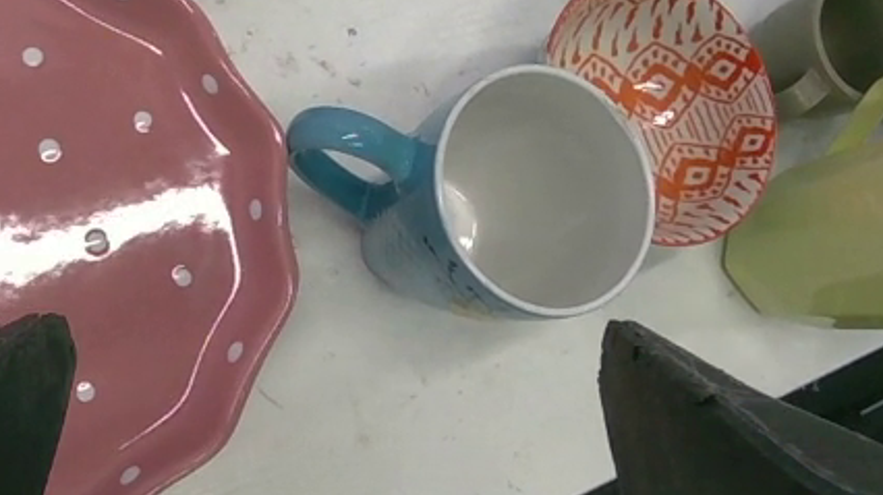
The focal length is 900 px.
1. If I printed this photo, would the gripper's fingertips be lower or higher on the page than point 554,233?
In the photo, the gripper's fingertips appear lower than point 554,233.
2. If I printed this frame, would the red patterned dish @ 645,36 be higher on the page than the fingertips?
Yep.
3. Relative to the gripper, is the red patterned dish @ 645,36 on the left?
Nope.
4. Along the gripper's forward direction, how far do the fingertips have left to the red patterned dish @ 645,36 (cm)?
Ignoring sideways offset, the red patterned dish @ 645,36 is ahead of the fingertips along the gripper's pointing direction by 24.9 centimetres.
